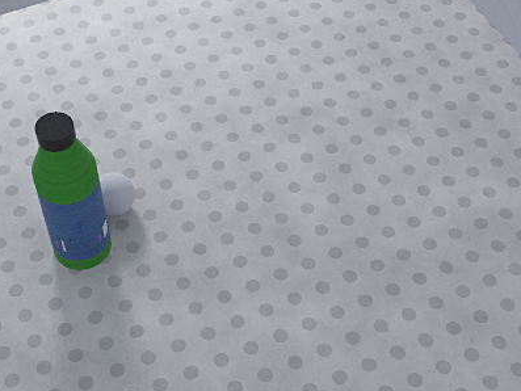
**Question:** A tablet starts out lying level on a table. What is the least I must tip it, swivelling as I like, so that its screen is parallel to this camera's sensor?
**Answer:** Roughly 37°

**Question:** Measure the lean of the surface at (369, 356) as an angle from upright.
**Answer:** Roughly 90°

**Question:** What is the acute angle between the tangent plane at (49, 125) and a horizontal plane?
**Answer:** Roughly 0°

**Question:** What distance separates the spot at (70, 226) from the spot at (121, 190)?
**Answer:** Roughly 8cm

